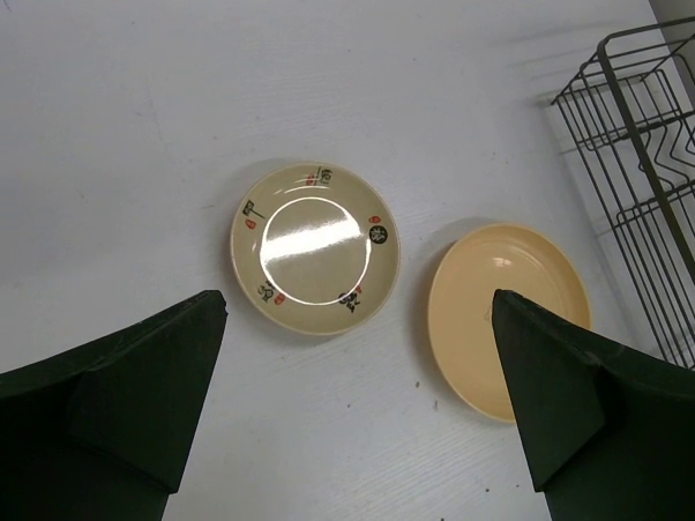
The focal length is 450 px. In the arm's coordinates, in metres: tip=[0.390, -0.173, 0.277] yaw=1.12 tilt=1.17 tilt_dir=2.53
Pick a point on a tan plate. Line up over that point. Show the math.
Tan plate: pixel (314, 235)
Spot straight below the gripper: (260, 339)
Gap right in the picture ~ 0.039 m
Gap up in the picture ~ 0.091 m
Picture right, in the arm's axes = (cos(yaw), sin(yaw)) = (cos(1.12), sin(1.12)) = (0.436, 0.900)
Picture up, in the arm's axes = (-sin(yaw), cos(yaw)) = (-0.900, 0.436)
Move = gap right * picture right + gap up * picture up = 0.039 * (0.436, 0.900) + 0.091 * (-0.900, 0.436) = (-0.065, 0.075) m
Goal = tip + move = (0.390, -0.173) + (-0.065, 0.075) = (0.325, -0.098) m
Distance to move = sqrt((-0.065)**2 + 0.075**2) = 0.099 m
Lined up before moving (within 0.02 m)? 0.099 >= 0.02, so no
